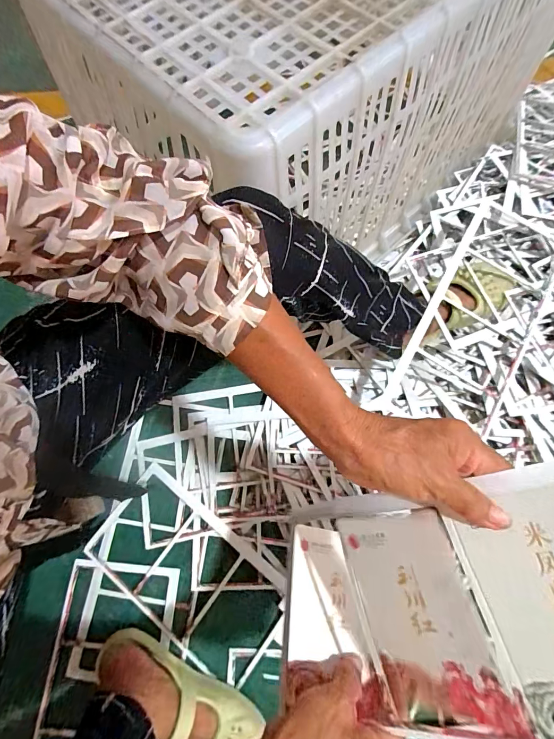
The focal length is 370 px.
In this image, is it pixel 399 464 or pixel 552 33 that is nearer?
pixel 399 464

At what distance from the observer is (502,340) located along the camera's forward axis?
617mm

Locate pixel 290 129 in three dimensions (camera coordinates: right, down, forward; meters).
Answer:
(0.011, -0.217, 0.301)

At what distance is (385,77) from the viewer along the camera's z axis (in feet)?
1.05

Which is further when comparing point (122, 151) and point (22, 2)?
point (22, 2)

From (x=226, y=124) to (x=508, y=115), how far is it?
2.320 ft

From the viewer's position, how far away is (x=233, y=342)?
0.25 metres

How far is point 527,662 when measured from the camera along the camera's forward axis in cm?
26.4

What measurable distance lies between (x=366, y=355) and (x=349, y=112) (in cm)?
42.0

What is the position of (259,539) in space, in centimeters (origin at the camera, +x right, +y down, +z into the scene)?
(-3.0, 24.7, 60.2)

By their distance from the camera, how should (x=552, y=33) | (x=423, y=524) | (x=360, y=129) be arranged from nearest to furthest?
(x=423, y=524) → (x=360, y=129) → (x=552, y=33)

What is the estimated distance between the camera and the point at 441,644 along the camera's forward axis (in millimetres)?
294

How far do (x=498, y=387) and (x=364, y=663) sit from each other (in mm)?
410

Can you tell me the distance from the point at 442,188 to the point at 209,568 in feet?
2.63

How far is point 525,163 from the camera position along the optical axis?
67.8cm

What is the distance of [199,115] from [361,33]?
7.32 inches

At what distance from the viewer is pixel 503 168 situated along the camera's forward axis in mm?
673

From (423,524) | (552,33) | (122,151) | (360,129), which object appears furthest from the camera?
(552,33)

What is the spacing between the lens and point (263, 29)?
323 millimetres

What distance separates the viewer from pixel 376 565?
31.8cm

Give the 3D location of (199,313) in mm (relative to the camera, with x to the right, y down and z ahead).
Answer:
(-52, -41, 240)

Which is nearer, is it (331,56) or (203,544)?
(331,56)

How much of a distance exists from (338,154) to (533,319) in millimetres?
430
